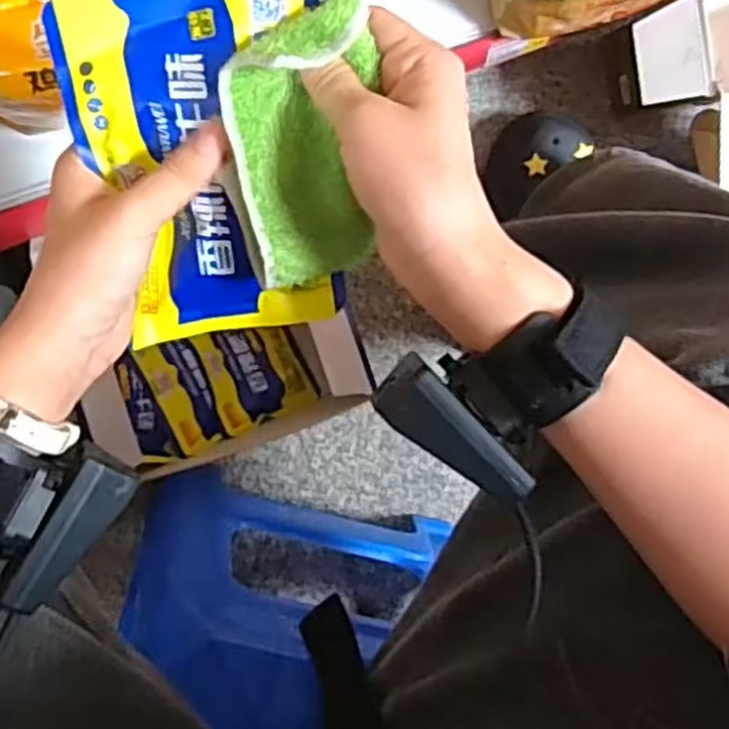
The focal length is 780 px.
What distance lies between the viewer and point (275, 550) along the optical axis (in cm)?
79.1

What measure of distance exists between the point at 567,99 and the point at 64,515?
0.67 m

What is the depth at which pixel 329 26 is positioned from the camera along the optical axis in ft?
0.97

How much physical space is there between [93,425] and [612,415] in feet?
1.56

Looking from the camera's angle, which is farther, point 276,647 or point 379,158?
point 276,647

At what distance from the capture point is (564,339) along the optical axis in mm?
286

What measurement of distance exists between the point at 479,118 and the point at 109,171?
1.800 feet

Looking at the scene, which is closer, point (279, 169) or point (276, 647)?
point (279, 169)

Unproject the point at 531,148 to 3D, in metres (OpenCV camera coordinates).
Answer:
(0.156, -0.204, 0.722)

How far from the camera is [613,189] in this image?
1.962 feet

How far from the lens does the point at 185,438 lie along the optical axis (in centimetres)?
71.2

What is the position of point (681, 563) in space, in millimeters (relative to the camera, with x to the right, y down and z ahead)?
(117, 72, 314)

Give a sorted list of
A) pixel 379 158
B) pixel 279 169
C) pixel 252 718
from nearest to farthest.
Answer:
1. pixel 379 158
2. pixel 279 169
3. pixel 252 718

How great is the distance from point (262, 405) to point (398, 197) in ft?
1.61

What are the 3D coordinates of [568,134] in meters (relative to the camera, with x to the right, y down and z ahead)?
(0.193, -0.220, 0.731)

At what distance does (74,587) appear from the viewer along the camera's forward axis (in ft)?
1.44

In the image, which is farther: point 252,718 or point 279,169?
point 252,718

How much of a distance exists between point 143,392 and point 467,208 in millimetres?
473

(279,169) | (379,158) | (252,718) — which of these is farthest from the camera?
(252,718)

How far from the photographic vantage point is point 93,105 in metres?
0.31

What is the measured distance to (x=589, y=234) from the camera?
522mm

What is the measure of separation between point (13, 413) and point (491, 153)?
23.97 inches

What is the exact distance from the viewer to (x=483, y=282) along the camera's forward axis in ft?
0.96
